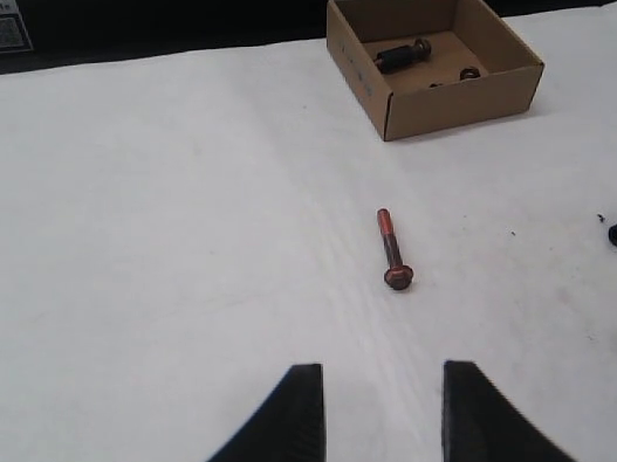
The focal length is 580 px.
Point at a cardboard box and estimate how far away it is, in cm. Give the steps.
Position in the image: (463, 108)
Endpoints: (341, 72), (536, 56)
Size in pixels = √((536 − 341)² + (72 − 56)²) = 196 px
Actual size ≈ 17.5 cm
Depth = focal length × actual size / size in pixels = 580 × 17.5 / 196 = 51.8 cm
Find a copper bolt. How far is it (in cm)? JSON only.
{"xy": [392, 247], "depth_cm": 40.7}
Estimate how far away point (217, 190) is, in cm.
43.9
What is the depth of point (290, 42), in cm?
57.8
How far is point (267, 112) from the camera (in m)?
0.505
